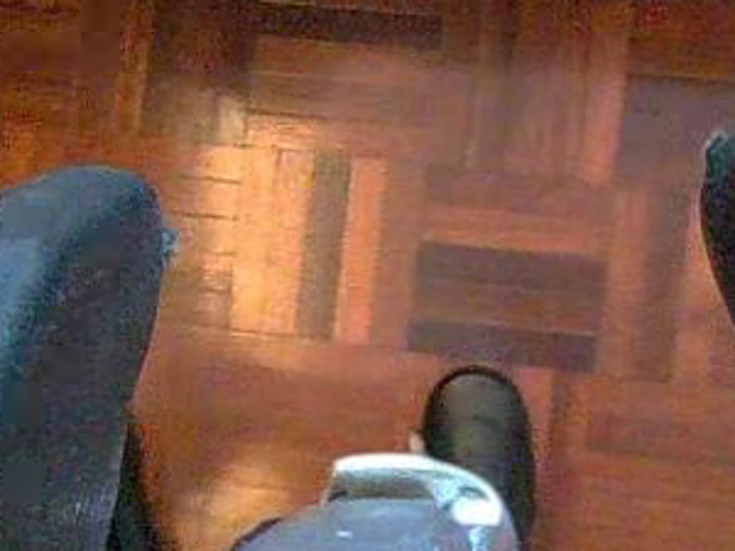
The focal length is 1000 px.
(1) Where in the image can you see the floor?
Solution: <459, 241>
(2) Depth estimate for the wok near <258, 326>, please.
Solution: no wok in this image
